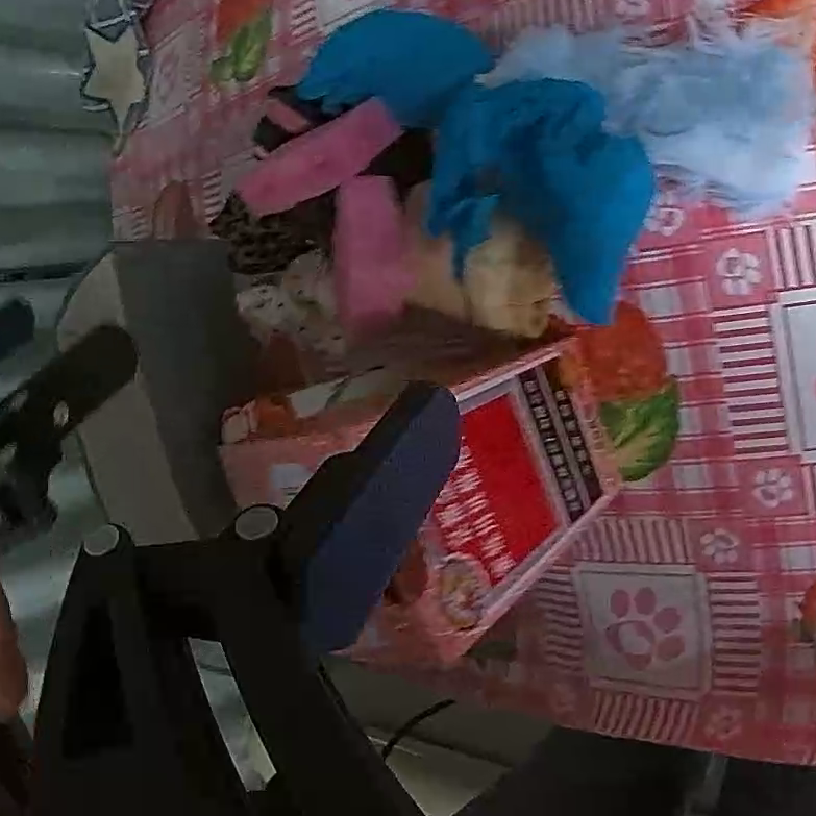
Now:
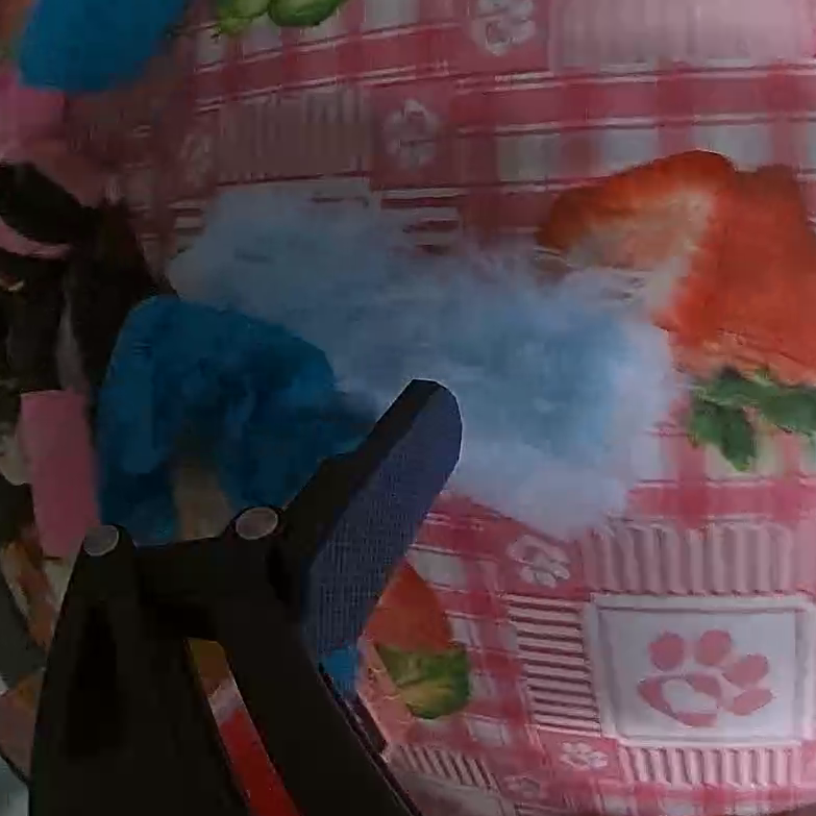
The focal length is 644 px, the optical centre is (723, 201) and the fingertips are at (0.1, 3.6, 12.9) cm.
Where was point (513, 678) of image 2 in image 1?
[716, 404]
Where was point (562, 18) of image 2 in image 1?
out of view
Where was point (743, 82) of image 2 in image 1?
out of view
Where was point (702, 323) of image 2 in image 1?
out of view
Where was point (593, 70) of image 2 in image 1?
out of view
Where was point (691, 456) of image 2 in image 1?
out of view
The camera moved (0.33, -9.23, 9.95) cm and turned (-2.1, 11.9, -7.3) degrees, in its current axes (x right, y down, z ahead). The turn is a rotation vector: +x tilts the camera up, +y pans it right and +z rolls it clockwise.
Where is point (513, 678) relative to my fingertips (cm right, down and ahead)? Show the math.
Match in image 1: (716, 404)
Lens distortion: too large to triangulate
Depth ~ 17.0 cm
Right of the camera ~ -7.3 cm
Down from the camera ~ 16.6 cm
From the fingertips = (right, down, depth) - fingertips = (-7.3, 16.6, 17.0) - (0.1, 3.6, 12.9) = (-7.4, 13.0, 4.1) cm
Is that point where the fingertips would close? no
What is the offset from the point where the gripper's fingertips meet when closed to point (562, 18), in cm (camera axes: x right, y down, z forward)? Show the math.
Match in image 1: out of view, so can't triangulate
Depth ~ 16.3 cm
Right of the camera ~ -4.3 cm
Down from the camera ~ -4.9 cm
From the fingertips = (right, down, depth) - fingertips = (-4.3, -4.9, 16.3) - (0.1, 3.6, 12.9) = (-4.4, -8.5, 3.4) cm
Is that point where the fingertips would close? no
